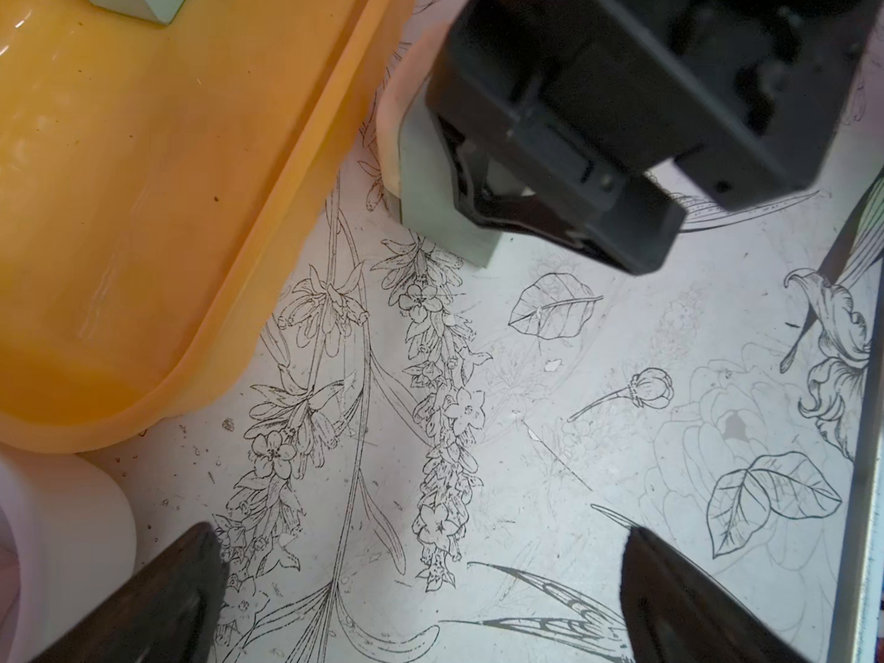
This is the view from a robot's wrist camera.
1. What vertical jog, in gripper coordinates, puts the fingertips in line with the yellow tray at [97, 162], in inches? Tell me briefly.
You'd move 2.2 inches up.
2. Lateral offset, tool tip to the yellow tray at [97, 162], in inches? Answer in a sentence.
Taken left-right from the claw, the yellow tray at [97, 162] is located 7.0 inches left.
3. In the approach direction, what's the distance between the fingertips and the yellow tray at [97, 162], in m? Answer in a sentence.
Projected onto the approach axis, the distance from the fingertips to the yellow tray at [97, 162] comes to 0.174 metres.
